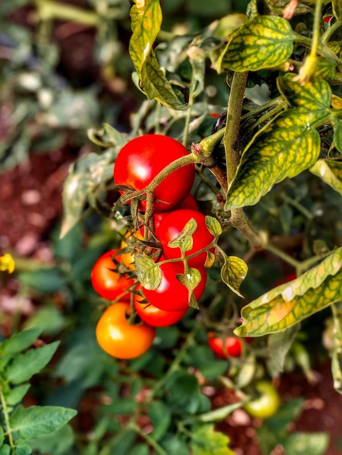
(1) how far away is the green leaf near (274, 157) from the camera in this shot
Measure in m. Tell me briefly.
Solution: Approximately 0.465 m.
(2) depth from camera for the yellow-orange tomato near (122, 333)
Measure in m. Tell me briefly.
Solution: That's 0.611 m.
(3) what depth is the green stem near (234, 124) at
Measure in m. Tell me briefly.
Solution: 0.491 m, roughly.
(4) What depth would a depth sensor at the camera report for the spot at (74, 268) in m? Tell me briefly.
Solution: Close to 0.887 m.
